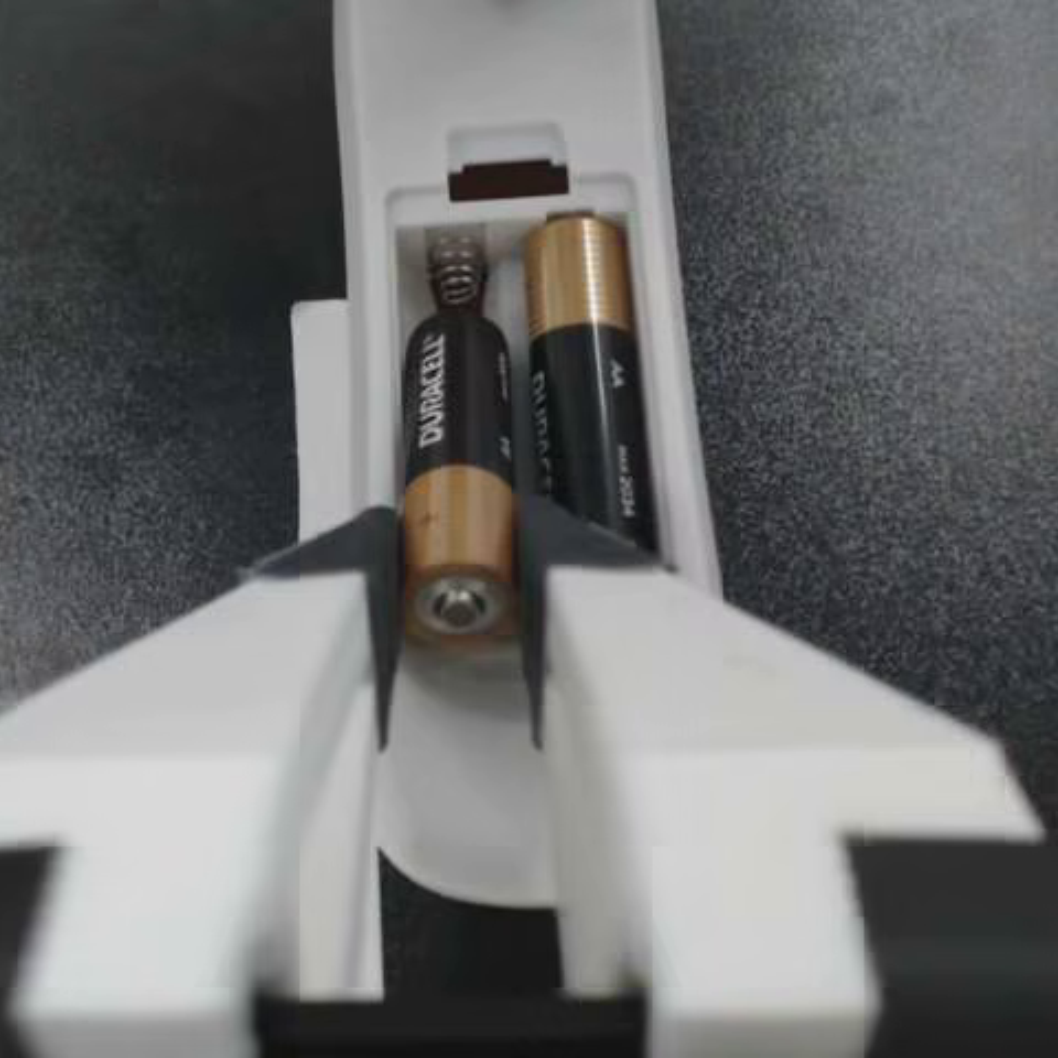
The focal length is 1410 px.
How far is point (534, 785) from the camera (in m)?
0.161
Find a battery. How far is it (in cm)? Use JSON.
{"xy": [585, 373], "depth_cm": 17.5}
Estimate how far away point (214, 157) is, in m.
0.215
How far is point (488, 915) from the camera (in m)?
0.178
